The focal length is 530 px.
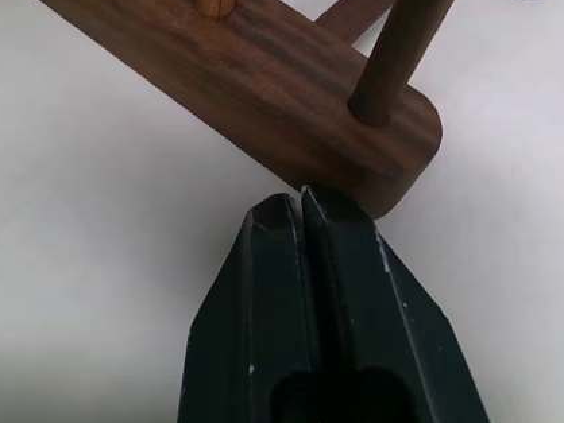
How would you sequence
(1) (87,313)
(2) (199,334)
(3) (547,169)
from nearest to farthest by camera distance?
(2) (199,334) → (1) (87,313) → (3) (547,169)

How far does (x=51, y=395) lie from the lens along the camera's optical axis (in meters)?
0.08

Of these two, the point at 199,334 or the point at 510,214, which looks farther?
the point at 510,214

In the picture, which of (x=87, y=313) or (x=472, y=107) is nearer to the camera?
(x=87, y=313)

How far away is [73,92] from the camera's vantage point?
0.362 ft

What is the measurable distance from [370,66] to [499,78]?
59 mm

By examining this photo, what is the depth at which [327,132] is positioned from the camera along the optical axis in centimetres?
9.4

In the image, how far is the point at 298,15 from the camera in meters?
0.11

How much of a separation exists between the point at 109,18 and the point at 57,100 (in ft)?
0.07

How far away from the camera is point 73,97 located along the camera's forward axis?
0.11 m

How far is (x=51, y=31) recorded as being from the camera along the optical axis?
11.7 centimetres

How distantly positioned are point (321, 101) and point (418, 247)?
35 millimetres

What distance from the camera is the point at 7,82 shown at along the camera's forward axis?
10.8cm

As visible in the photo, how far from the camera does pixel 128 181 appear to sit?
0.10 meters

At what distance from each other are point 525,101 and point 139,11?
92mm

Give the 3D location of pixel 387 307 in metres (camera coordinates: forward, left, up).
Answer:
(0.065, -0.012, -0.011)

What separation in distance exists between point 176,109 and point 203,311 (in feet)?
0.18

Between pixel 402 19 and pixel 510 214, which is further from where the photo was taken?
pixel 510 214

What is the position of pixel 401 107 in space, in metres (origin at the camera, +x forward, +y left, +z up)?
(0.099, -0.022, 0.019)

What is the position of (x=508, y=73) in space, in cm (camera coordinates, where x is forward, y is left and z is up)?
(13.4, -5.6, 3.5)

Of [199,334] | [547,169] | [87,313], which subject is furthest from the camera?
[547,169]

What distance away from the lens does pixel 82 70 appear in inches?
4.46
